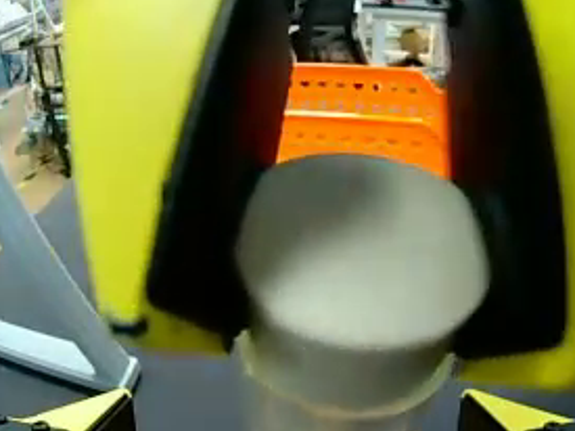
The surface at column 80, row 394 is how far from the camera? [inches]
Maybe 10.2 in.
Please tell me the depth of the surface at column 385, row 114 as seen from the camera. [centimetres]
It's roughly 51.0 cm from the lens.
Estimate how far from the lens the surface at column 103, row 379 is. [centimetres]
It's 25.2 cm away.
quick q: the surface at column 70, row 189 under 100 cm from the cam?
yes
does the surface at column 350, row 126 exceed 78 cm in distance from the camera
no
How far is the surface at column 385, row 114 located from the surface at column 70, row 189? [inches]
Around 15.0 in.
